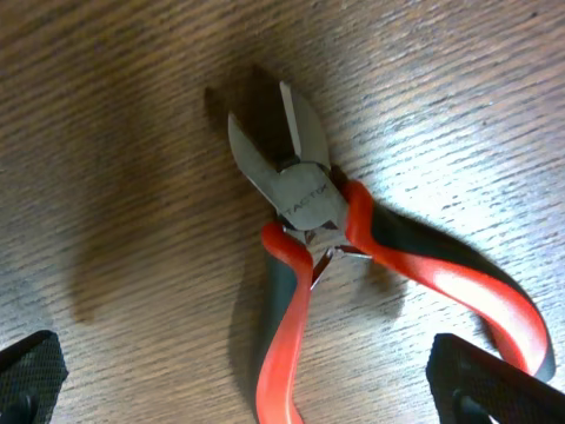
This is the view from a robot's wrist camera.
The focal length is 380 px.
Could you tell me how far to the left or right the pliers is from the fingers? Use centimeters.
right 3.7cm

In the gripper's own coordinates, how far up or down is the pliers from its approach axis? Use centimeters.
up 2.9cm

